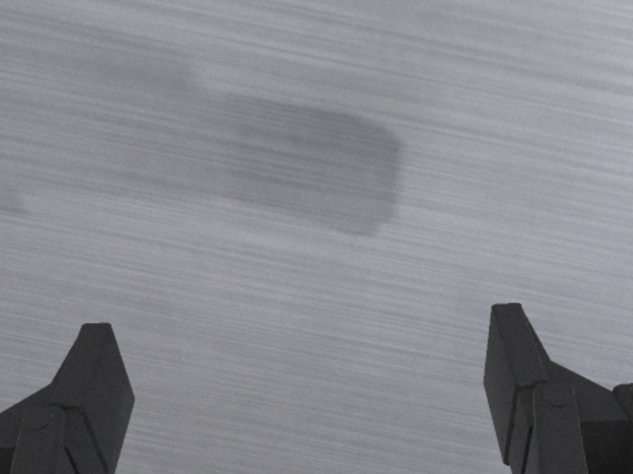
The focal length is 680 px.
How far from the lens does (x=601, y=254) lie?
0.572 feet

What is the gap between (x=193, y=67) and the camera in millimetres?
153

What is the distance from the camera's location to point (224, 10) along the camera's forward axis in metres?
0.142

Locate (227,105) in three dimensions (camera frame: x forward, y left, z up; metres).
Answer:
(0.159, 0.021, 0.031)

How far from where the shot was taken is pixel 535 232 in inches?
6.79

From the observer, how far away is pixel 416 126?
0.511ft

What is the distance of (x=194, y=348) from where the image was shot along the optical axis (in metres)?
0.224

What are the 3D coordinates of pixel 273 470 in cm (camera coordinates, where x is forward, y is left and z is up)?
(27.0, 1.7, -9.1)

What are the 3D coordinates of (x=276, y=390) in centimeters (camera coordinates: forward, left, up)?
(23.4, 1.3, -5.2)

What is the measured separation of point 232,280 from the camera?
0.654 ft

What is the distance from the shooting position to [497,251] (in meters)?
0.178

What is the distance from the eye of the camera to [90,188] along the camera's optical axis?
18.2 cm
